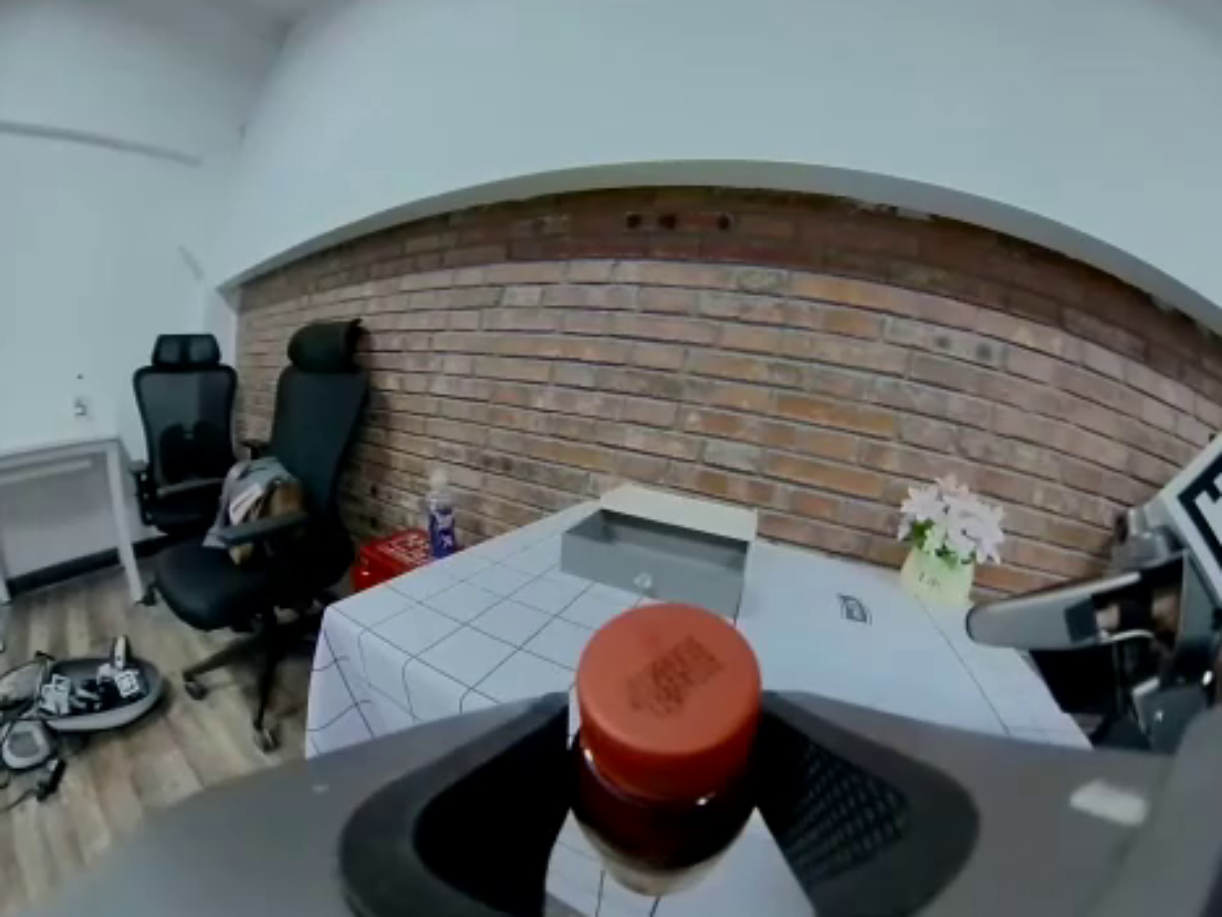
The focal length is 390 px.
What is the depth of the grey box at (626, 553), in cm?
48.6
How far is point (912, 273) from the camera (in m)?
0.594
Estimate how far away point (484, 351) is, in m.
0.921
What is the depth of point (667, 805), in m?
0.080
